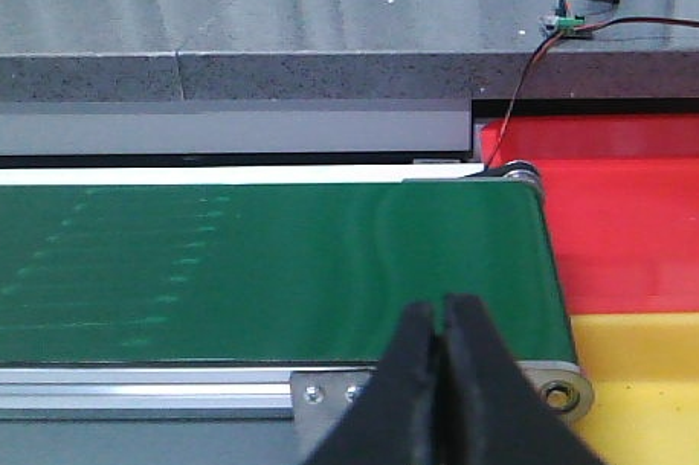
Prompt: Which half of the photo, right or left, would you crop off to get rid of the long green conveyor belt located at x=243, y=270?
Response: Left

Prompt: From the wrist camera's view, on which side of the gripper, right or left, could another object sit while sharing the long green conveyor belt located at x=243, y=270's side?
Response: Left

